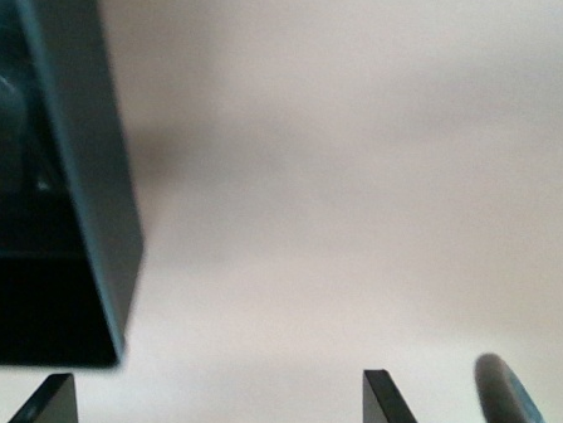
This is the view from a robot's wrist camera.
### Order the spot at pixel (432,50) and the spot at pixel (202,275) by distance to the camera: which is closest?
The spot at pixel (432,50) is in front.

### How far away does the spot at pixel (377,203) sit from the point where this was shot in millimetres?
It's about 351 mm away.

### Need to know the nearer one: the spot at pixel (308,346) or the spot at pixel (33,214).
The spot at pixel (33,214) is closer to the camera.

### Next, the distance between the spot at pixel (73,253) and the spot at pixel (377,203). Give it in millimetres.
It comes to 237 mm.

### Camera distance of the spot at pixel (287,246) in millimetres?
375 mm.

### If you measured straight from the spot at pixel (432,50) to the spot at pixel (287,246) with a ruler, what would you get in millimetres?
The distance is about 171 mm.

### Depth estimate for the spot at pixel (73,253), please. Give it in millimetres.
The camera is 375 mm from the spot at pixel (73,253).

